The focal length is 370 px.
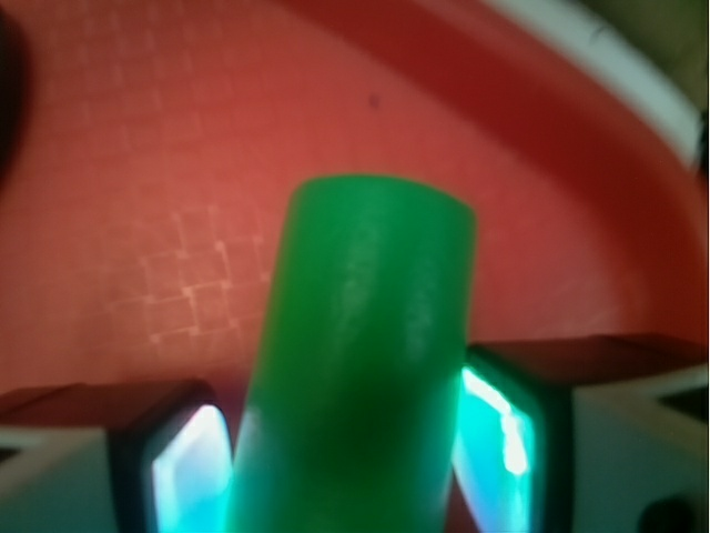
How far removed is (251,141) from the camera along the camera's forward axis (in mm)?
103

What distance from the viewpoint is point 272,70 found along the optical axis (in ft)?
0.347

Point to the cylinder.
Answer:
[355,366]

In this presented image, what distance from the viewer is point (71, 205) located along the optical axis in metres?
0.098

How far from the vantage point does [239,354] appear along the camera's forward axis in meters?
0.097

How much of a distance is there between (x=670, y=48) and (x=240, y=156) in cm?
14.5

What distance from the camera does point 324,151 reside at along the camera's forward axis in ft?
0.337

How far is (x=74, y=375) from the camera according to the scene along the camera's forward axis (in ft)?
0.302

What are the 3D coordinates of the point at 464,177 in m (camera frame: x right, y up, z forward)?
(0.036, 0.027, 0.102)

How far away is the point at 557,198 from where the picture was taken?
10.2 cm

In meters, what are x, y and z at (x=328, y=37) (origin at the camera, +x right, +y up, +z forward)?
(-0.003, 0.071, 0.108)

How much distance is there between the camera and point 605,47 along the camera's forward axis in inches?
4.41

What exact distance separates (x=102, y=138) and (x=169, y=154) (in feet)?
0.067

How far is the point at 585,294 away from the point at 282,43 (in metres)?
0.115

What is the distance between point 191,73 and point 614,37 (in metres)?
0.139
